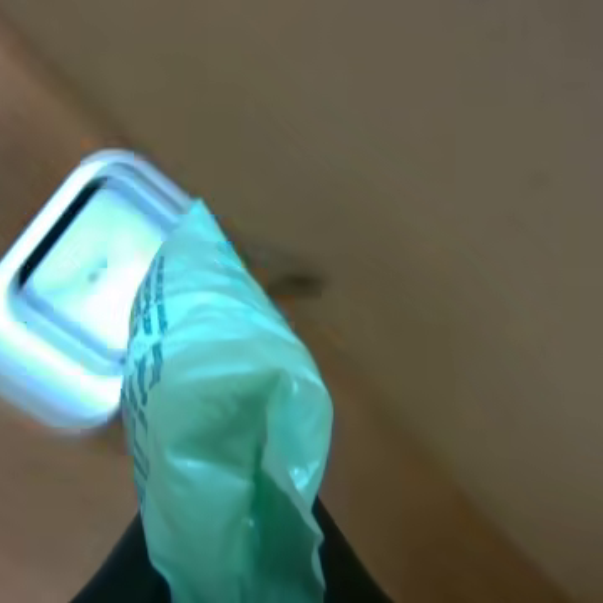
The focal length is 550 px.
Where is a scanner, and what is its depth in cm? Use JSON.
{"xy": [59, 302], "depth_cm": 25.7}
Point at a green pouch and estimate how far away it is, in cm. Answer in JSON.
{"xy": [216, 438], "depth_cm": 7.7}
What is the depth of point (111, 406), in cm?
27.2
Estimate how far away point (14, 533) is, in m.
0.288
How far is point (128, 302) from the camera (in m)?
0.270
